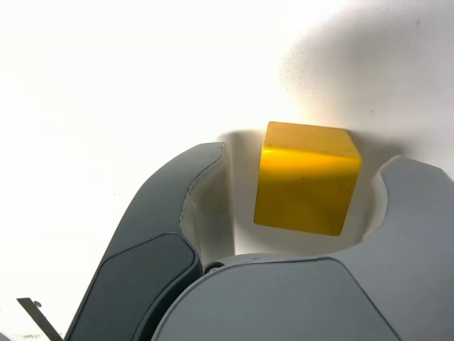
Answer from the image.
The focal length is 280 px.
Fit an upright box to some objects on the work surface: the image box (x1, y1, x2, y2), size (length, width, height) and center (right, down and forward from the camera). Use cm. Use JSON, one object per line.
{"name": "yellow cube", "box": [254, 122, 361, 236], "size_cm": [3.8, 3.6, 4.6], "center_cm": [3.6, 0.0, 13.4]}

